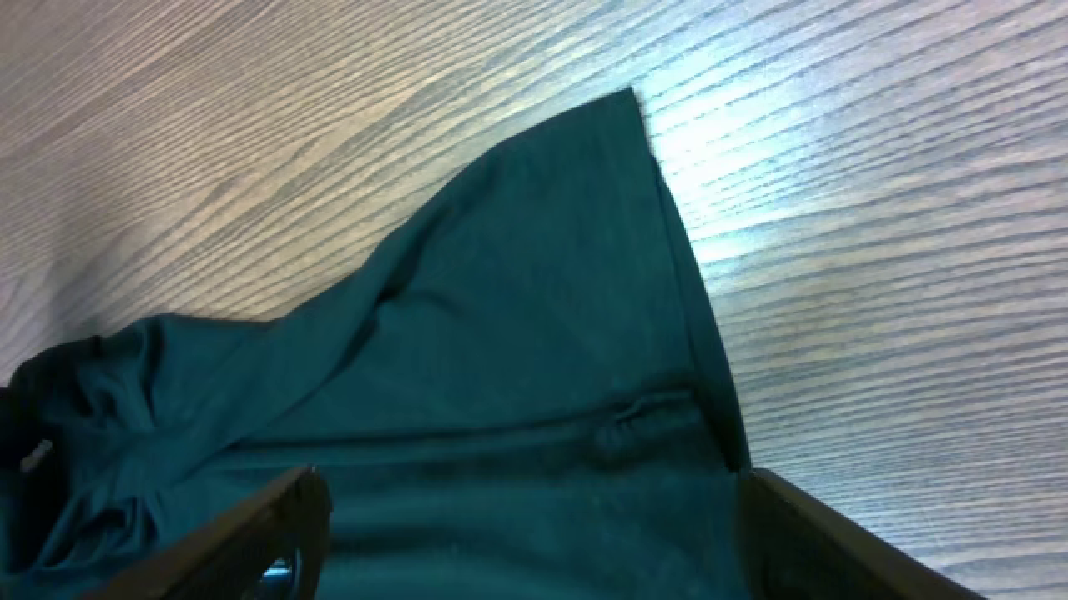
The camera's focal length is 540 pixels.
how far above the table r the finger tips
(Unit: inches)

7.3 inches.

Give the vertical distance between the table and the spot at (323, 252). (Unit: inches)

0.0 inches.

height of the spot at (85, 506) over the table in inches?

0.8 inches.

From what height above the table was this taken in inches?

10.6 inches.

